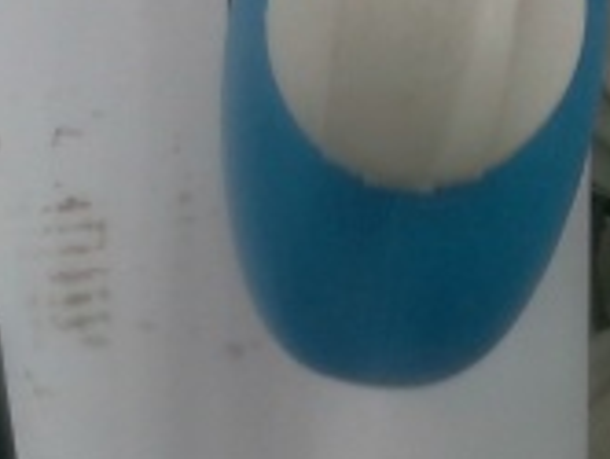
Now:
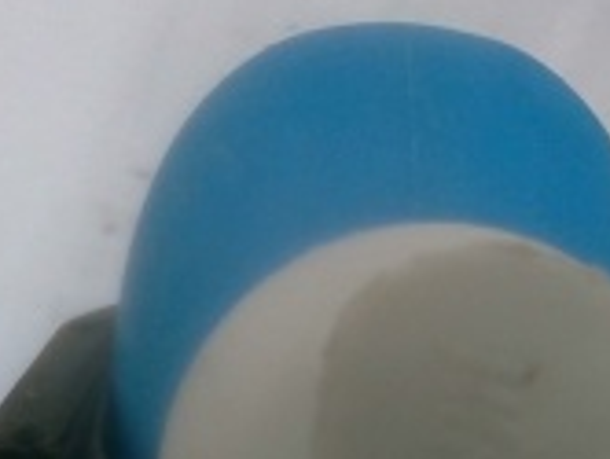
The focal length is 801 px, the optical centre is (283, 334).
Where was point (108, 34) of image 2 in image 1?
out of view
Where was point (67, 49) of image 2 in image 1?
out of view
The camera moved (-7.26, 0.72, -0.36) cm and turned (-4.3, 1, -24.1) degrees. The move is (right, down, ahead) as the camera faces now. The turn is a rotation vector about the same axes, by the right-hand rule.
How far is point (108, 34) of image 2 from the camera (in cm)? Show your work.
Match in image 1: out of view, so can't triangulate
Depth ≈ 38.6 cm
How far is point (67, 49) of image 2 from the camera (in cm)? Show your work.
Match in image 1: out of view, so can't triangulate
Depth ≈ 39.0 cm
